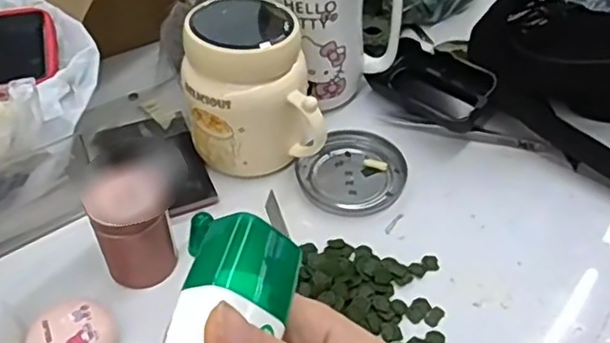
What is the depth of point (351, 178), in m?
0.464
